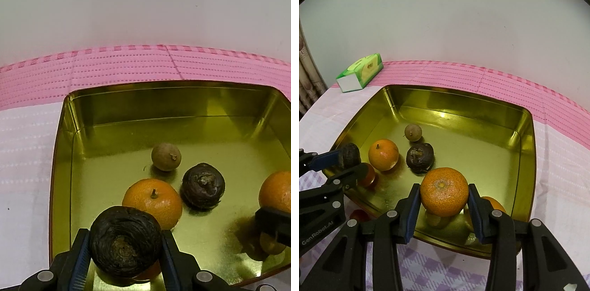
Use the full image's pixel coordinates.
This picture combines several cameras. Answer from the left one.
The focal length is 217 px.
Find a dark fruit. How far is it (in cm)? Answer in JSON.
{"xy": [204, 191], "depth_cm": 15.6}
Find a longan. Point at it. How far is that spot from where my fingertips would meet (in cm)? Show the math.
Where the fingertips would meet: pixel (122, 234), depth ≈ 13.1 cm
Longan: pixel (166, 157), depth ≈ 17.3 cm
Ahead = object depth - fingertip depth = 17.3 - 13.1 = 4.2 cm
Right of the fingertips ≈ 3.6 cm
Down from the fingertips ≈ -5.2 cm
Total distance = √(ahead² + right² + down²) = √(4.2² + 3.6² + (-5.2)²) = 7.6 cm
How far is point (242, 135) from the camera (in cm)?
21.1
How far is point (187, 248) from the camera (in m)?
0.151
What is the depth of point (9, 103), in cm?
26.8
